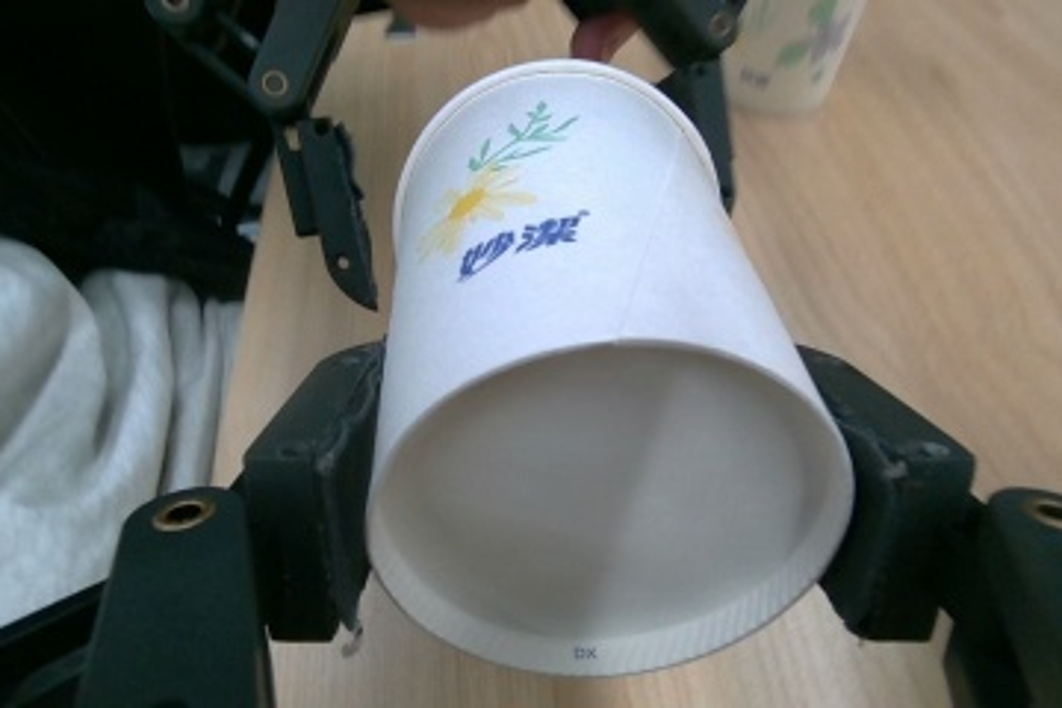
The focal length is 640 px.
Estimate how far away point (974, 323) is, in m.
0.236
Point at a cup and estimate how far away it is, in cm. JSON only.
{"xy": [609, 494], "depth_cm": 7.2}
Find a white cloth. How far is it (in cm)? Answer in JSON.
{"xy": [63, 376], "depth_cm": 24.1}
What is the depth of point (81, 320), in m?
0.260
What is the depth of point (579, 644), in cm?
8.1
